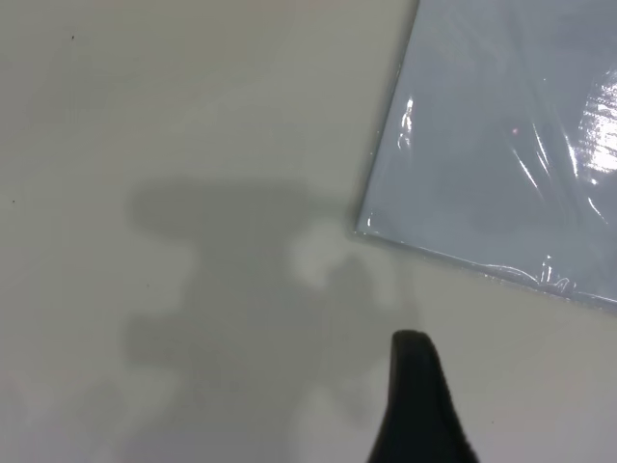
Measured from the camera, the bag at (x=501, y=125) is 34.1 cm away.
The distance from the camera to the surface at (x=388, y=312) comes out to 33.3 cm.
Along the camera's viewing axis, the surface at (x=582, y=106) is 34.6 cm out.
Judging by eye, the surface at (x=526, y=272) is 34.2 cm from the camera.
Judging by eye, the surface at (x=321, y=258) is 33.0 cm from the camera.
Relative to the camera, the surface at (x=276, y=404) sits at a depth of 32.6 cm.
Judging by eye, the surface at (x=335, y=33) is 33.3 cm from the camera.
